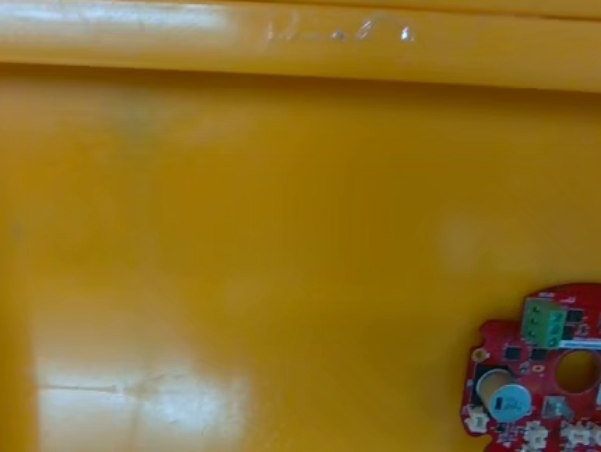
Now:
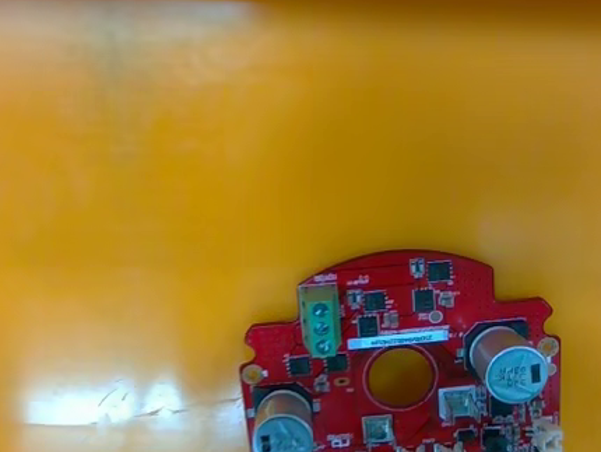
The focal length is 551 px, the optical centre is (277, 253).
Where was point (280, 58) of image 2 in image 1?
[246, 127]
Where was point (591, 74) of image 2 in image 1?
[463, 137]
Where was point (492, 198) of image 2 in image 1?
[399, 222]
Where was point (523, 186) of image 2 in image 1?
[420, 214]
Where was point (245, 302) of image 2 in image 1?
[224, 297]
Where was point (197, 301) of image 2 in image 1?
[189, 296]
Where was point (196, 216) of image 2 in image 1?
[188, 235]
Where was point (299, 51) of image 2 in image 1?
[259, 122]
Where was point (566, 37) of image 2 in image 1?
[444, 112]
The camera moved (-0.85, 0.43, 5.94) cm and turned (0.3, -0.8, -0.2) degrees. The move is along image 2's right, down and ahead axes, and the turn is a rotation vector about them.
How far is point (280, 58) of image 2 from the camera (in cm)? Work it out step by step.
Match in image 1: (246, 127)
Lens distortion: small
With the camera's turn undone = (246, 127) rotated by (-0.3, 0.8, 0.2) degrees = (254, 130)
Disparity in y = 130 - 58 = 72 px
Pixels from centre = 130 - 253 = -123 px
Depth = (focal length · move down - pixels from centre · move ahead) / disparity = (551 · 0.43 - (-123) · 5.94) / 72 = (236.93 - (-730.62)) / 72 = 967.55 / 72 = 13.4 cm
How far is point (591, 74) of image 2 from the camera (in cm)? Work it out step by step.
Match in image 1: (463, 137)
Lens distortion: small
With the camera's turn undone = (463, 137) rotated by (-0.3, 0.8, 0.2) degrees = (472, 140)
Disparity in x = 472 - 591 = -119 px
Pixels from centre = 472 - 277 = 195 px
Depth = (focal length · move right - pixels from centre · move ahead) / disparity = (551 · (-0.85) - 195 · 5.94) / (-119) = (-468.35 - 1158.3) / (-119) = -1626.65 / (-119) = 13.7 cm
